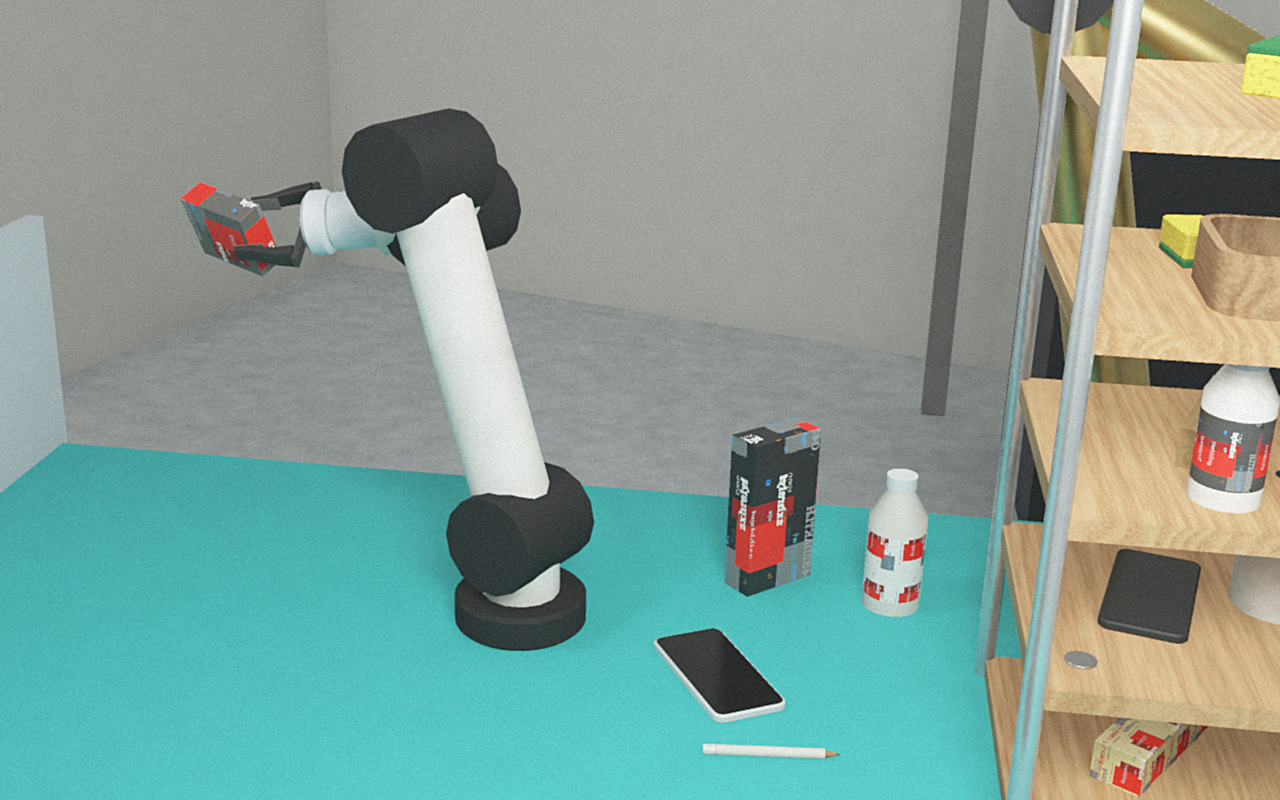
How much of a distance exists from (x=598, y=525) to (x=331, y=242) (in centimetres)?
43.6

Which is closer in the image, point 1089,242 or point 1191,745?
point 1089,242

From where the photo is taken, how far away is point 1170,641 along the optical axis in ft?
4.013

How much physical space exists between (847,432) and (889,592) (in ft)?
7.196

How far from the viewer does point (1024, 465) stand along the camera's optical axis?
326.2 centimetres

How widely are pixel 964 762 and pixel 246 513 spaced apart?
848 millimetres

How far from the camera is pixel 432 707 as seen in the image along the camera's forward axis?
4.577 ft

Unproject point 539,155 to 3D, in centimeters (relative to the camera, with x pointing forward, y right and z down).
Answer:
(454.7, -29.1, -70.8)

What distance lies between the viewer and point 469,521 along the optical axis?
57.95 inches

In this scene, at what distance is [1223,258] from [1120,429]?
216 mm

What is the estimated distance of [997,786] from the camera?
1308 millimetres

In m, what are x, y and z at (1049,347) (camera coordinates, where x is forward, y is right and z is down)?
(3.032, 0.791, -0.101)

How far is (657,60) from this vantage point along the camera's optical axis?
430.5 centimetres

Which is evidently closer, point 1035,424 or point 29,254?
point 1035,424

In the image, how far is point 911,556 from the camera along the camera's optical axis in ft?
5.101

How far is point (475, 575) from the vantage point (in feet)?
4.883

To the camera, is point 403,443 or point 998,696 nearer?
point 998,696

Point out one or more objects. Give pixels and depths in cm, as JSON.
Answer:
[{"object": "bottle", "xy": [895, 548], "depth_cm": 155.0}, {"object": "pen", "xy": [767, 751], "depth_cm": 133.4}]
